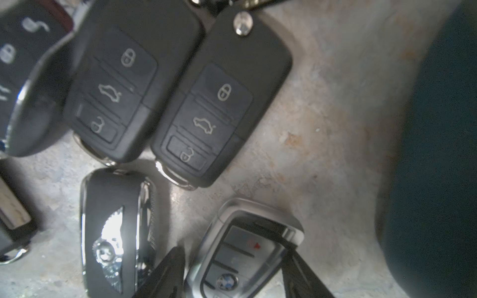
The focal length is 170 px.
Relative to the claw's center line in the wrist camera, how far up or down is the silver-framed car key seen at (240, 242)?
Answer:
up: 1.4 centimetres
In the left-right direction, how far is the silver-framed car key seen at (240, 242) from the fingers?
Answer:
right: 0.3 centimetres
